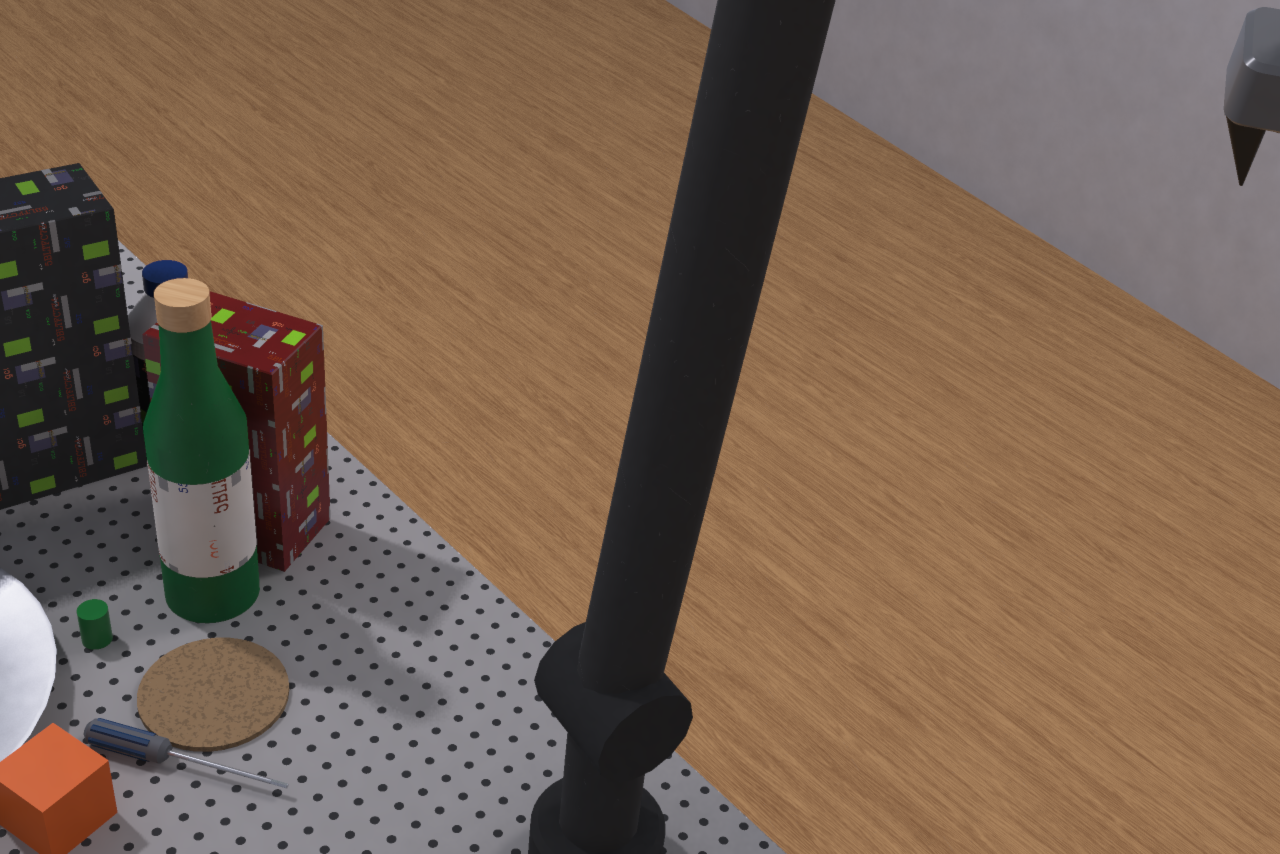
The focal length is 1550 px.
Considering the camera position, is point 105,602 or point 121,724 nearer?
point 121,724

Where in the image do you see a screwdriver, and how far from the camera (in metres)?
(149,747), 0.889 metres

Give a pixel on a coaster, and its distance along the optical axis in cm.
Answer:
(213, 694), 93.8 cm

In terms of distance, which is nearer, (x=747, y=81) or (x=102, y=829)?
(x=747, y=81)

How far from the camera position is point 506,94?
360.7cm

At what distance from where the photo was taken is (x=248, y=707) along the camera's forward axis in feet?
3.059

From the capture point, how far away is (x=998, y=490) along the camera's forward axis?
2594mm

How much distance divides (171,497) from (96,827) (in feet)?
0.636

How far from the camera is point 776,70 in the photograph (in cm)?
58.3

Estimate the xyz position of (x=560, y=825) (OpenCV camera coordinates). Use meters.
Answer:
(-0.043, 0.217, 0.846)

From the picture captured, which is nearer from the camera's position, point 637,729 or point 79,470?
point 637,729

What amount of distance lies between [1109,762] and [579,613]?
0.771 m

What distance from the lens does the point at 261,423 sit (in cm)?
96.1

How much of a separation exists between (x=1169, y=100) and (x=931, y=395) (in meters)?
0.747

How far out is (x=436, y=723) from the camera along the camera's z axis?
941 mm

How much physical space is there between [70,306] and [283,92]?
2640 mm

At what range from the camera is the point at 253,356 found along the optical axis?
946mm

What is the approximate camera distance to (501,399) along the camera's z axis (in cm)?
266.9

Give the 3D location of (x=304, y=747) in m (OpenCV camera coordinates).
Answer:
(-0.198, 0.190, 0.917)
